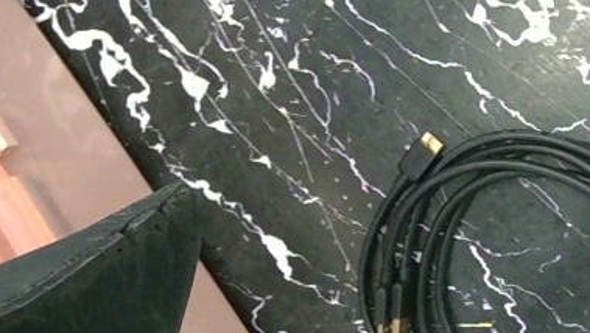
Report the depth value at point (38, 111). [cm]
39 centimeters
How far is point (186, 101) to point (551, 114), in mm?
213 millimeters
